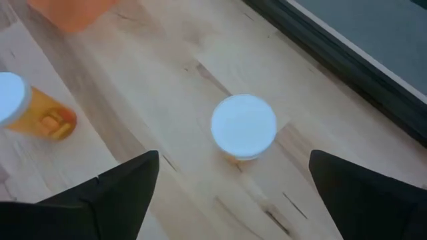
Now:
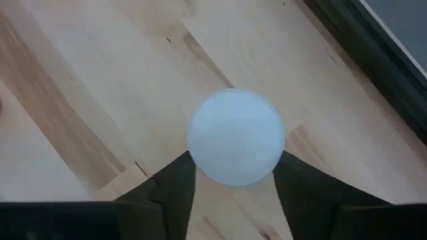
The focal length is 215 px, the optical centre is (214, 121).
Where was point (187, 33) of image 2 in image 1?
[199, 64]
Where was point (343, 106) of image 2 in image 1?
[325, 105]
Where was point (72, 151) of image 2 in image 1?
[119, 149]
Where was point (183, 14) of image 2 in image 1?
[196, 52]
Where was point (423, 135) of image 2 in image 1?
[402, 123]
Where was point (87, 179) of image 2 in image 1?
hidden
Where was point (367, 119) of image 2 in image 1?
[349, 114]
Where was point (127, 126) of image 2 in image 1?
[158, 130]
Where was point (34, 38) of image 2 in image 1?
[99, 77]
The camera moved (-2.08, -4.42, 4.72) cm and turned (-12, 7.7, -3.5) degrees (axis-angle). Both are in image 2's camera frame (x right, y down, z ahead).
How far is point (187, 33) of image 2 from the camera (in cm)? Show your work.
In image 1: (199, 64)
Lens distortion: small
Corrected for the turn = (199, 64) rotated by (12, -7.7, 3.5) degrees = (172, 9)
Disparity in y = 9 - 33 = -24 px
Pixels from centre = 9 - 121 = -112 px
Depth = (focal length * move down - pixels from centre * move ahead) / disparity = (215 * (-4.42) - (-112) * 4.72) / (-24) = (-950.3 - (-528.64)) / (-24) = -421.66 / (-24) = 17.6 cm
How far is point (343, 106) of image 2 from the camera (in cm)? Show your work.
In image 1: (325, 105)
Lens distortion: small
Corrected for the turn = (325, 105) rotated by (12, -7.7, 3.5) degrees = (296, 67)
Disparity in x = 296 - 343 = -47 px
Pixels from centre = 296 - 214 = 82 px
Depth = (focal length * move right - pixels from centre * move ahead) / disparity = (215 * (-2.08) - 82 * 4.72) / (-47) = (-447.2 - 387.04) / (-47) = -834.24 / (-47) = 17.7 cm
